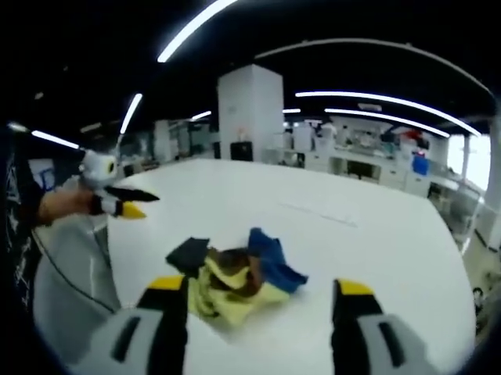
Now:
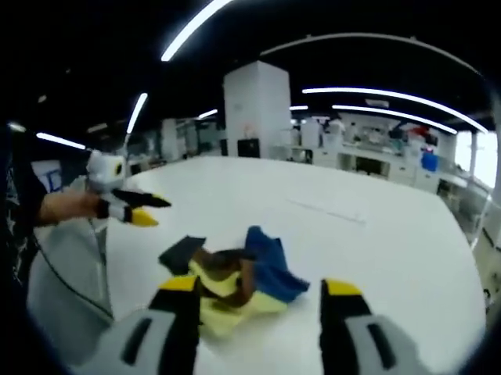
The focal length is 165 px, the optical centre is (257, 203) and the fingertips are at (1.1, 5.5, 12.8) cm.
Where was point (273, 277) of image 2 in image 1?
[277, 271]
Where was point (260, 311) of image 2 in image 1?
[267, 300]
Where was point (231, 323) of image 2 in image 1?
[242, 311]
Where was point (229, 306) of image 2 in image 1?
[241, 297]
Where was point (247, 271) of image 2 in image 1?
[255, 266]
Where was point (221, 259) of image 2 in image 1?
[228, 257]
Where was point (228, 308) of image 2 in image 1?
[240, 298]
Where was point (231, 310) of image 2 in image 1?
[242, 300]
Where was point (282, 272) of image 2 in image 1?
[284, 267]
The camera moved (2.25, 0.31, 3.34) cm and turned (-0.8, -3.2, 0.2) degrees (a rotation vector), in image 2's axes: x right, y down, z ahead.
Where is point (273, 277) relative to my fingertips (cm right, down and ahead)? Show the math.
Match in image 1: (277, 271)
Lens distortion: small
Without the rotation = (277, 271) rotated by (0.8, 3.2, -0.2) degrees = (287, 269)
Disparity in x = 287 - 273 = 14 px
Pixels from centre = 287 - 257 = 30 px
Depth = (focal length * move right - pixels from centre * move ahead) / disparity = (165 * 2.25 - 30 * 3.34) / 14 = (371.25 - 100.2) / 14 = 271.05 / 14 = 19.4 cm
Right of the camera ~ 2.1 cm
Down from the camera ~ 9.6 cm
Offset = (right, down, depth) - fingertips = (2.1, 9.6, 19.4) - (1.1, 5.5, 12.8) = (1.0, 4.1, 6.6) cm
Would the fingertips close on that exact spot? no
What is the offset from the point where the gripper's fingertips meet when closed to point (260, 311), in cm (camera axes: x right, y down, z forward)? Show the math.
Match in image 1: (267, 300)
Lens distortion: noticeable, but triangulation still works here
Without the rotation = (267, 300) rotated by (0.8, 3.2, -0.2) degrees = (277, 297)
Disparity in x = 277 - 260 = 17 px
Pixels from centre = 277 - 257 = 20 px
Depth = (focal length * move right - pixels from centre * move ahead) / disparity = (165 * 2.25 - 20 * 3.34) / 17 = (371.25 - 66.8) / 17 = 304.45 / 17 = 17.9 cm
Right of the camera ~ 0.4 cm
Down from the camera ~ 14.0 cm
Offset = (right, down, depth) - fingertips = (0.4, 14.0, 17.9) - (1.1, 5.5, 12.8) = (-0.7, 8.5, 5.1) cm
Would the fingertips close on that exact spot? no
